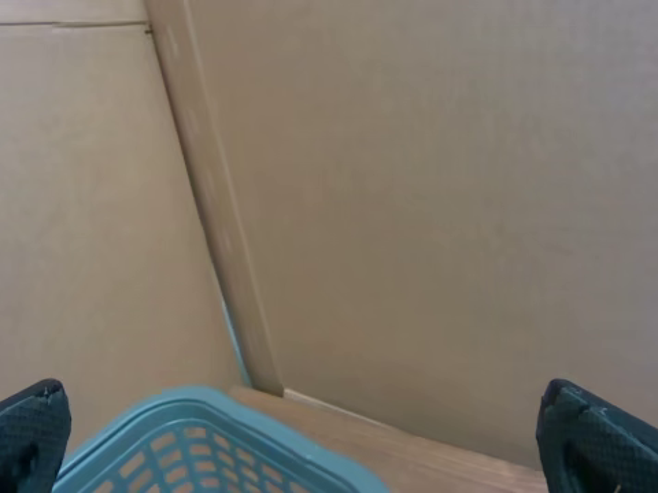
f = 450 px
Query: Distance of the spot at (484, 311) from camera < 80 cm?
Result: yes
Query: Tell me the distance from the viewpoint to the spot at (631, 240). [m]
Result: About 0.462 m.
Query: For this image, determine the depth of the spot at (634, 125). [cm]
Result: It's 41.8 cm away.
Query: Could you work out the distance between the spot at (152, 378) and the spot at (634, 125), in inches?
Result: It comes to 28.6 in.
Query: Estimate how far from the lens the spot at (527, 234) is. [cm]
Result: 50.9 cm from the camera.
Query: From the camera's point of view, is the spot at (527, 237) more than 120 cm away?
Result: no
